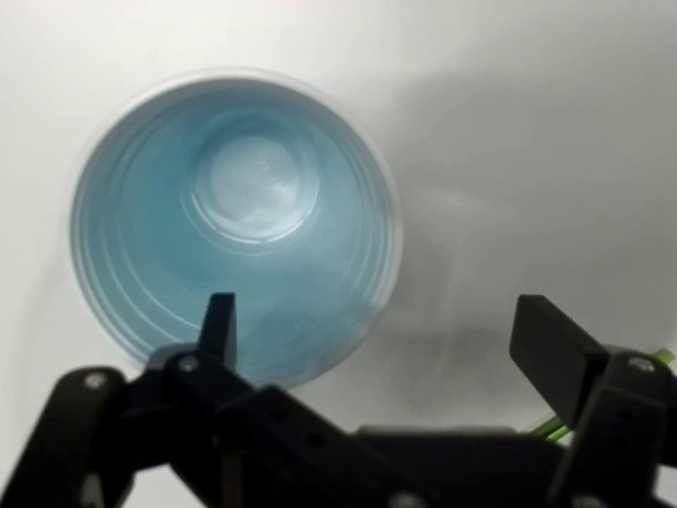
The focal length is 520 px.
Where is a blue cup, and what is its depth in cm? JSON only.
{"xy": [235, 198], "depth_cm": 25.2}
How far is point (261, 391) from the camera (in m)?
0.098
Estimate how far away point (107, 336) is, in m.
0.152
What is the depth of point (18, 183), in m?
0.259
